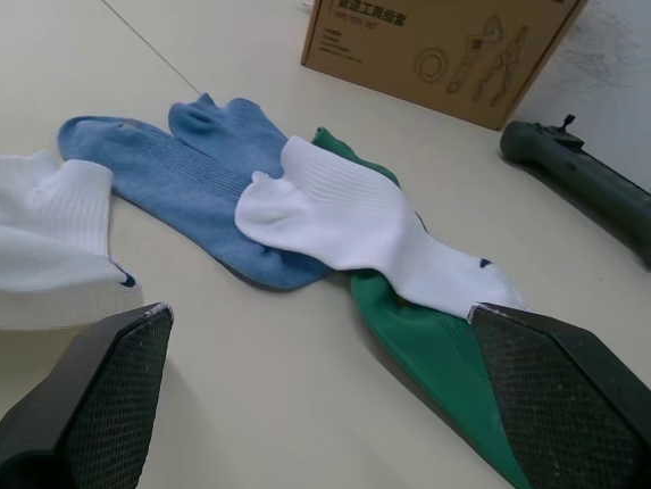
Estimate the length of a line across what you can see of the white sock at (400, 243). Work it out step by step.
Actual span ≈ 18.9 cm
Edges: (253, 178), (520, 297)
Span in the image = √((520 − 253)² + (297 − 178)²) = 292 px
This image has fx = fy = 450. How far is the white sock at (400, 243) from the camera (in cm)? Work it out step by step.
Depth = focal length × actual span / span in the image = 450 × 18.9 / 292 = 29.1 cm
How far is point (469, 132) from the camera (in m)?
0.514
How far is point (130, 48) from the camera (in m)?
0.444
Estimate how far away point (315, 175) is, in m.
0.293
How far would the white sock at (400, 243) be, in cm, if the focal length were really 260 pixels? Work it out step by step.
Depth = focal length × actual span / span in the image = 260 × 18.9 / 292 = 16.8 cm
